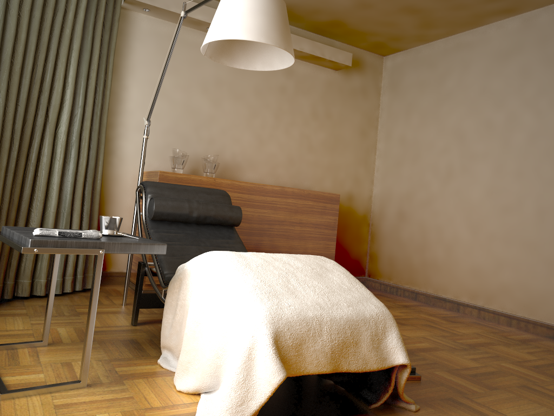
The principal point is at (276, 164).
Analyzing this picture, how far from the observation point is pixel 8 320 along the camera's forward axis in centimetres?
246

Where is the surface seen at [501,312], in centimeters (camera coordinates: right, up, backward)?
(173, -114, -369)

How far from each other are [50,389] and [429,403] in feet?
4.66

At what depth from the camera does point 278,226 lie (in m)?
3.97

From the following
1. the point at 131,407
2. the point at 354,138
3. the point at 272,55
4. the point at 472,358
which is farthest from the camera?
the point at 354,138

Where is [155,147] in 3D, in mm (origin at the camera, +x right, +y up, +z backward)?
(-991, 141, -3900)

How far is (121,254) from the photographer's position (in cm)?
374

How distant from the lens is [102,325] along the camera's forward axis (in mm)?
2545

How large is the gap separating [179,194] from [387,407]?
1.67 meters

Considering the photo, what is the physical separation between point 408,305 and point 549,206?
54.8 inches

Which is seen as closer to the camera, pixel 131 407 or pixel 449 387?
pixel 131 407

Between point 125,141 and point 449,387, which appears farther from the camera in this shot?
point 125,141

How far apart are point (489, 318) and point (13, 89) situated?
3.71 metres

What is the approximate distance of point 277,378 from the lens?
4.67 feet

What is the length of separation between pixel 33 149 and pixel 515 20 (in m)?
3.75

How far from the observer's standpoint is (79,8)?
316cm

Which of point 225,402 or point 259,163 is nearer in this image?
point 225,402

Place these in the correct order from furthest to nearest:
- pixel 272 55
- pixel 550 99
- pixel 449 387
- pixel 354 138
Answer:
pixel 354 138
pixel 550 99
pixel 272 55
pixel 449 387

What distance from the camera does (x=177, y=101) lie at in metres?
4.01

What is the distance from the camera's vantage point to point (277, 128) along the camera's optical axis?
4.51 meters

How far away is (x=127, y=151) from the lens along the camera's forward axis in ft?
12.4

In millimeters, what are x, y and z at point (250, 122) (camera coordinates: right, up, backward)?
(-239, 385, -4359)

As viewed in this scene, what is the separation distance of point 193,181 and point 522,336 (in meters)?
2.58
